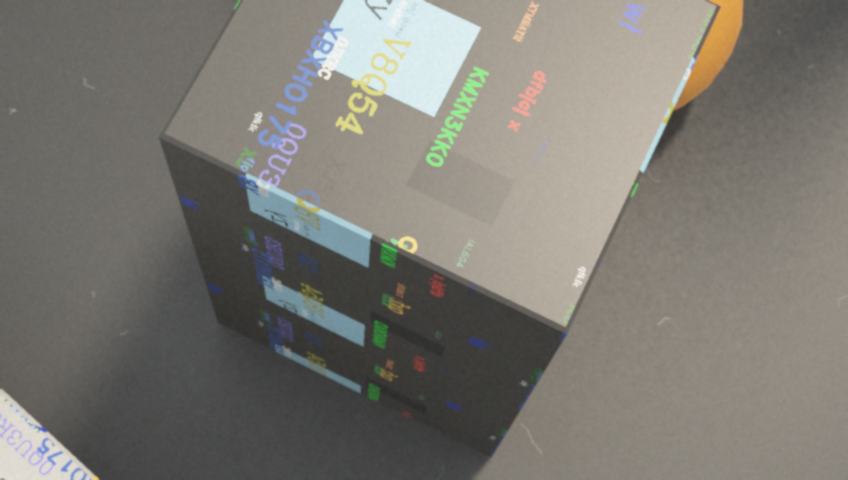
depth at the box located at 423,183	249 mm
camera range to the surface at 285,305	319 mm
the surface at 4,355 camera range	367 mm
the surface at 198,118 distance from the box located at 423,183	40 mm
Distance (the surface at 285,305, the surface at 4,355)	89 mm
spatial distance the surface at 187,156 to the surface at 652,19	85 mm
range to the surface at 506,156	251 mm
